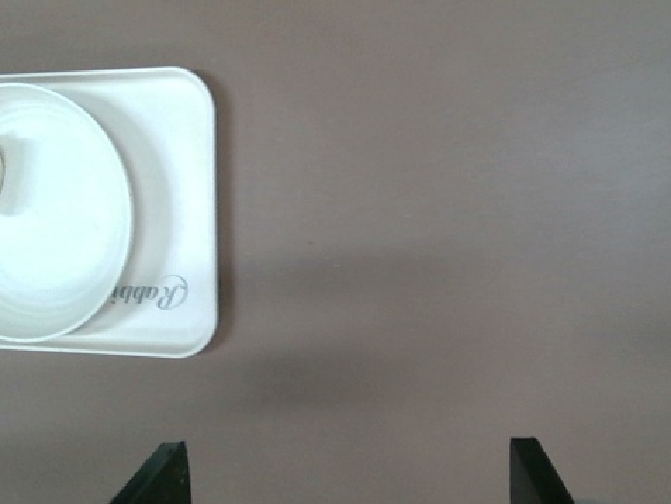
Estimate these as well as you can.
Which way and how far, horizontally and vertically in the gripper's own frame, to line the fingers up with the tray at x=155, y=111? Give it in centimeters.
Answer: 16.2 centimeters left, then 13.6 centimeters up
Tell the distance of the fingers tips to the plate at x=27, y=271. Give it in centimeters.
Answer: roughly 39.6 centimeters
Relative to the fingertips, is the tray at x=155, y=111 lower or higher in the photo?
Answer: higher
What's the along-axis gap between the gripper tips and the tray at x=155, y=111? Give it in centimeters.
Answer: roughly 26.7 centimeters
